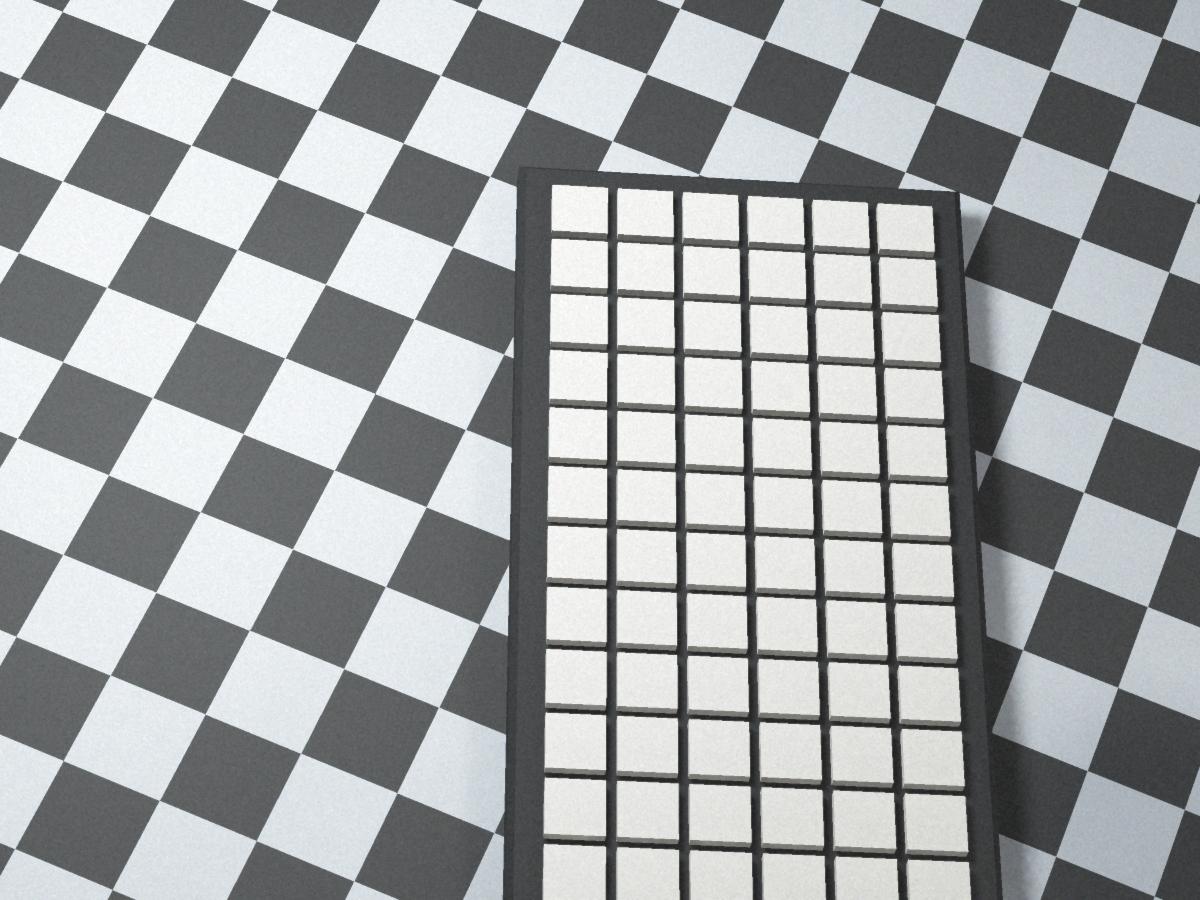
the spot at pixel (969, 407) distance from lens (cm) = 99.1
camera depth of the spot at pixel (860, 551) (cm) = 95.8
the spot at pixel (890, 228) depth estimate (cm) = 101.6
